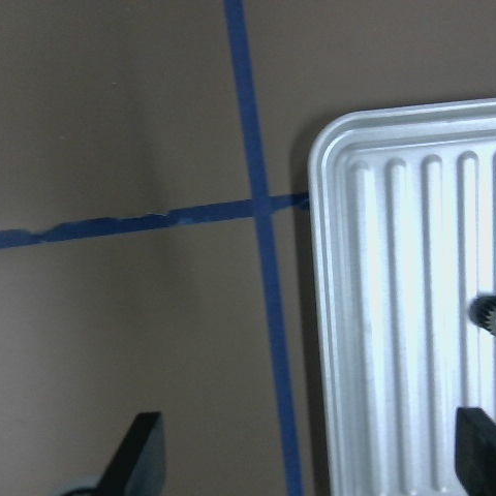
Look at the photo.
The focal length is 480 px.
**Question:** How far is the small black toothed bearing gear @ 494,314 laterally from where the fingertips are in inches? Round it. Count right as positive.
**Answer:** 4

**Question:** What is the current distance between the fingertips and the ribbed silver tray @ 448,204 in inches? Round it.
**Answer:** 6

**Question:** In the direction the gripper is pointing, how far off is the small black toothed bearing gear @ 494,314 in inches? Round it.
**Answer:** 4

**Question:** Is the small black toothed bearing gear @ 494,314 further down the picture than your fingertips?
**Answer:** no

